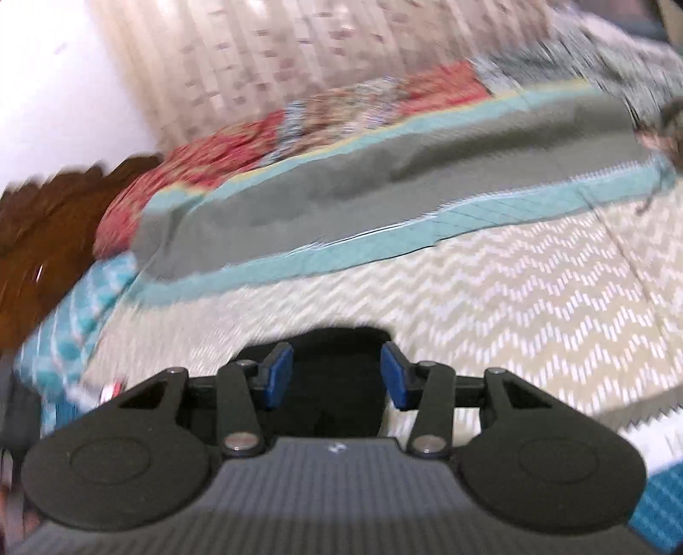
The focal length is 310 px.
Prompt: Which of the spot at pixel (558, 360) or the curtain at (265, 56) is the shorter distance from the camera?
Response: The spot at pixel (558, 360).

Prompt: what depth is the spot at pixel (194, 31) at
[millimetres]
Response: 1057 mm.

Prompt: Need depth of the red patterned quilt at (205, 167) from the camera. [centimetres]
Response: 108.8 cm.

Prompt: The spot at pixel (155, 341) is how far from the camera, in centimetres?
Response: 60.4 cm.

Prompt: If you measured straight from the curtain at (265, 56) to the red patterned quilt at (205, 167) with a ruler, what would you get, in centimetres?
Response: 58.2 cm.

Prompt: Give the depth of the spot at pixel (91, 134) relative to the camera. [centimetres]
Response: 106.7 cm.

